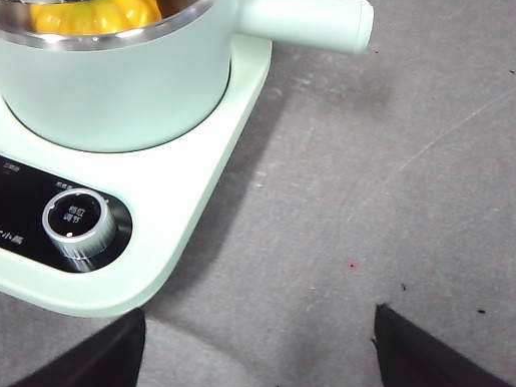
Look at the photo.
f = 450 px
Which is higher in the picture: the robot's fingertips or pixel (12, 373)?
In the picture, the robot's fingertips appear higher than pixel (12, 373).
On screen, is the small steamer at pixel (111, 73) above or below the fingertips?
In the frame, the small steamer at pixel (111, 73) is above the fingertips.
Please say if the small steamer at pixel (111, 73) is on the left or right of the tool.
From what I can see, left.
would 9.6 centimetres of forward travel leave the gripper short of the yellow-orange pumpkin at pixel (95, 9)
yes
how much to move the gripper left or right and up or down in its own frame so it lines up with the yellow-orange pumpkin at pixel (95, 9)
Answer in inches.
Move the gripper 3.8 inches to the left and 3.4 inches up.
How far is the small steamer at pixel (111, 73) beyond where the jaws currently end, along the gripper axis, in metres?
About 0.131 metres, forward only.
